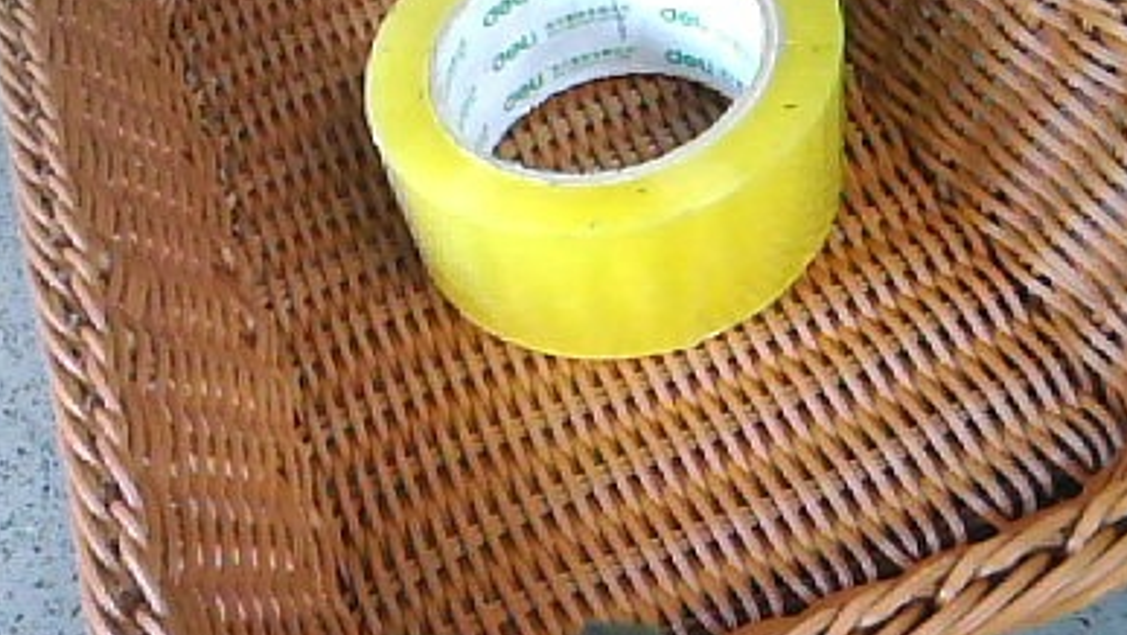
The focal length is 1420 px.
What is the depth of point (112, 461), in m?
0.281
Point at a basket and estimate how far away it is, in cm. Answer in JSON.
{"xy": [1093, 324], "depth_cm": 31.2}
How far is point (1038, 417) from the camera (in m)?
0.309
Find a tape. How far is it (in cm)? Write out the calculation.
Pixel: (627, 263)
Opposite edges: (371, 123), (840, 123)
Span in pixels = 840 - 371 = 469 px
Physical span ≈ 10.6 cm
Distance = focal length * physical span / span in pixels = 1420 * 10.6 / 469 = 32.1 cm
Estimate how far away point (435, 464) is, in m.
0.332
